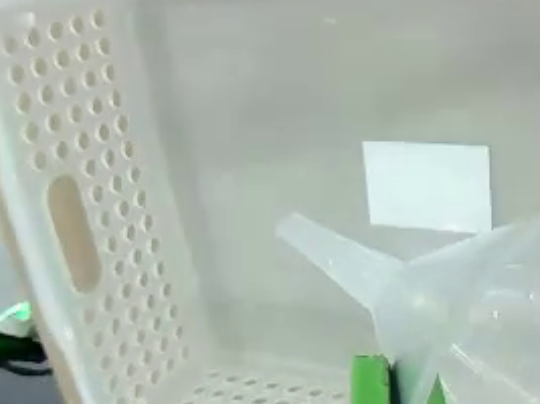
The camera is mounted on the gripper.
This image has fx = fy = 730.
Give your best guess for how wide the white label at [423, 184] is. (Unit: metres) 0.035 m
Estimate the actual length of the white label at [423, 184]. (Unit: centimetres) 5.0 cm
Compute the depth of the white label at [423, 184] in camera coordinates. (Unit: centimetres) 28.3 cm
